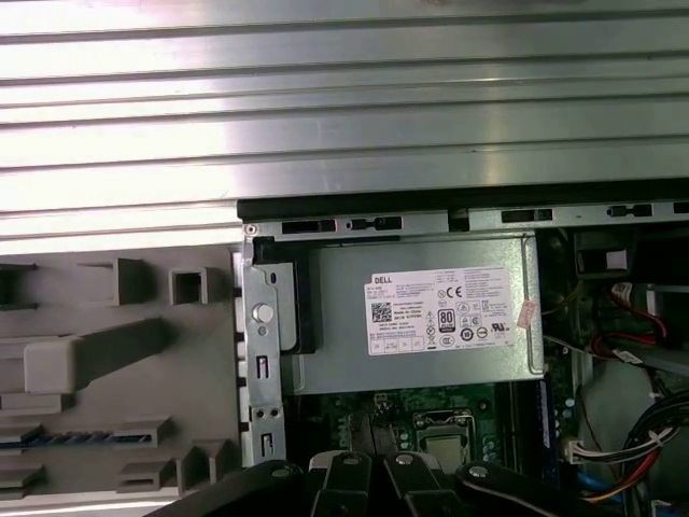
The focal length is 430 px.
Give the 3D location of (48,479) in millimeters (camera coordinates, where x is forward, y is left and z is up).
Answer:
(363, 255, -187)

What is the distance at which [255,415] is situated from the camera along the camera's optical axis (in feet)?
0.678

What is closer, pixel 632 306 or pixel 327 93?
pixel 632 306

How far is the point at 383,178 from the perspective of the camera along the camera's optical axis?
0.385 m

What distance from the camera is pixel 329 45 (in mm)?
386

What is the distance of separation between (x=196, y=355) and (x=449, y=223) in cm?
25.9

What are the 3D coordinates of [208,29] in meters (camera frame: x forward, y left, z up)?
(0.383, 0.124, 0.212)

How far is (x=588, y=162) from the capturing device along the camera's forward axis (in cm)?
39.1

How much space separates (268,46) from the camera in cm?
38.4

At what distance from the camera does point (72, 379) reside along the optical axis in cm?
23.2

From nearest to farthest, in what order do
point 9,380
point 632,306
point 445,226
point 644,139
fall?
point 445,226 < point 632,306 < point 9,380 < point 644,139

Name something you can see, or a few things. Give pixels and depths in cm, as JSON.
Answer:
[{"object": "tray", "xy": [109, 400], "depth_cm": 36.7}]

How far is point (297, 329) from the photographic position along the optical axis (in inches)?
8.37

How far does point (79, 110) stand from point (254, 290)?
30.0 centimetres

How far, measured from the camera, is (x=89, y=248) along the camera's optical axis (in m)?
0.376

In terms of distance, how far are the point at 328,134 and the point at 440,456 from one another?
11.64 inches

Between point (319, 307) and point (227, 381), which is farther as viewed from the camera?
point (227, 381)

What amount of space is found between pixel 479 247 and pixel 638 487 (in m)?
0.252
